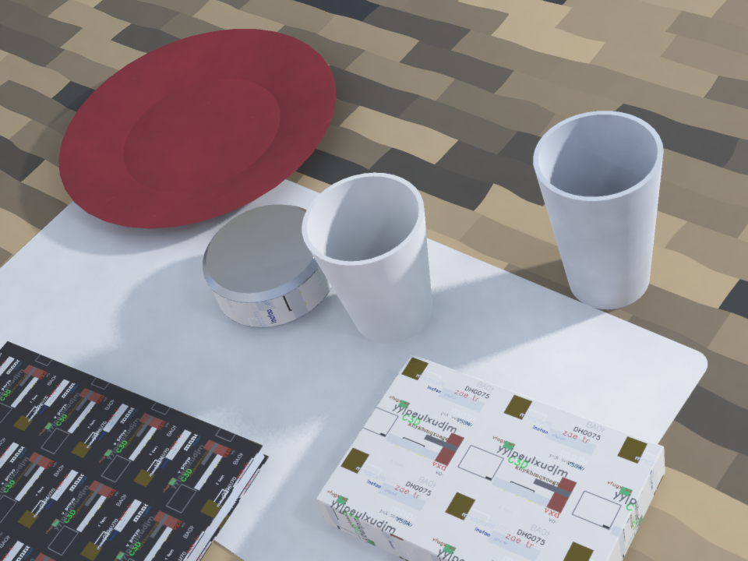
Query: distance camera the cup seen at (606,224)
(Unit: inches) Answer in JSON.
Result: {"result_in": 24.1}
Query: I need the depth offset of the plate seen at (197,128) relative to the point at (523,442), please. (Unit: inches) Answer in JSON.
Result: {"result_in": 10.7}
Query: Is the point at (27,508) nearer than 11 inches to the camera or not? Answer in JSON.
Result: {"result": false}
Query: Along the viewing direction, how far away is the box seen at (488,475) in inches? Answer in JSON.
Result: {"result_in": 23.3}
Query: Is the point at (81,496) nearer than 65 inches to the camera or not? Answer in JSON.
Result: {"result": true}
Query: The point at (597,139) closer than 20 inches to the lens? Answer in JSON.
Result: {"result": false}
Query: How far is the point at (454,489) from where the picture was taken in inches? Answer in JSON.
Result: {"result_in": 23.3}
